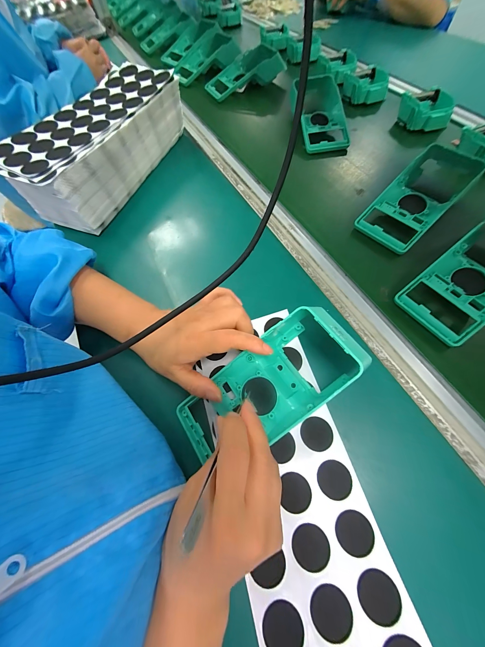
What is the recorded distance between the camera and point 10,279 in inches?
9.51

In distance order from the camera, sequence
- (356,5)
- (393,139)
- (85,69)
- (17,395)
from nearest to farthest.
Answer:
(17,395)
(393,139)
(85,69)
(356,5)

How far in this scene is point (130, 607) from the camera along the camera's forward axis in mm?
160

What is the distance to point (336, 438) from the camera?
25.3 centimetres

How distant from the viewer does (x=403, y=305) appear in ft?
1.004

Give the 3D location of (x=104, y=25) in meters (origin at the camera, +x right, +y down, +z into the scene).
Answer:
(-0.477, -1.031, 0.755)

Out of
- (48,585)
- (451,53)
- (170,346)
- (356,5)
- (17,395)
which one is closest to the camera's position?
(48,585)

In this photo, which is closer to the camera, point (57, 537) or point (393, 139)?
point (57, 537)

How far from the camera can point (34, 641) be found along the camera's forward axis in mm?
128

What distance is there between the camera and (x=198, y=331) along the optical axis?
0.243 metres

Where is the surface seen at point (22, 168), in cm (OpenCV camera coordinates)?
(-28.5, -20.2, 29.5)

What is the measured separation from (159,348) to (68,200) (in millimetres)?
257

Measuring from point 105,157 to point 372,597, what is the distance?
0.554 m

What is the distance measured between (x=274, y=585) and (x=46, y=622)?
0.517 ft

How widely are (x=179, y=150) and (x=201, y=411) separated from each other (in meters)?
0.492

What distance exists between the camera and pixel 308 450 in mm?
250

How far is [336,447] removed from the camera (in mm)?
250

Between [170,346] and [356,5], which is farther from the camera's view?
[356,5]

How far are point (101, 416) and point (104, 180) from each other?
33.2cm

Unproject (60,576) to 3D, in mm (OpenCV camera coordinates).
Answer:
(-98, 133, 143)

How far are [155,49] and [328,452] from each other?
1.157 metres

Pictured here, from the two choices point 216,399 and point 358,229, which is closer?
point 216,399

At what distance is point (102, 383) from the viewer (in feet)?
0.757
